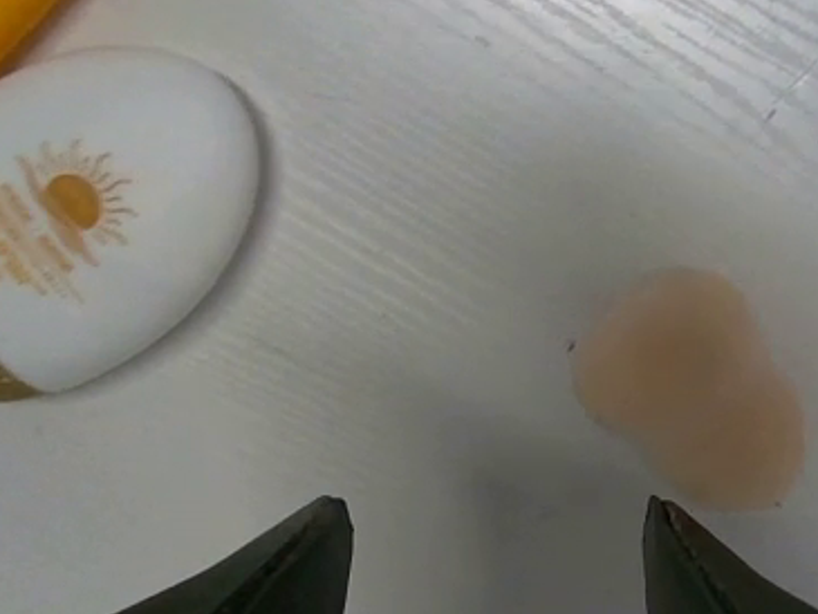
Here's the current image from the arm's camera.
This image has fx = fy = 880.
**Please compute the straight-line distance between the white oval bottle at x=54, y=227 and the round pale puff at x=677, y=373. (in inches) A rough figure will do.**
5 in

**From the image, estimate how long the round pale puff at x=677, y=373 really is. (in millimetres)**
53 mm

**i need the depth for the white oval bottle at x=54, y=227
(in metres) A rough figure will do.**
0.18 m

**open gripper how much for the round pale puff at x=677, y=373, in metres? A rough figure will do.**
0.03 m

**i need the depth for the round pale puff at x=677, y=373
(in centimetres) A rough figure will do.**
17 cm

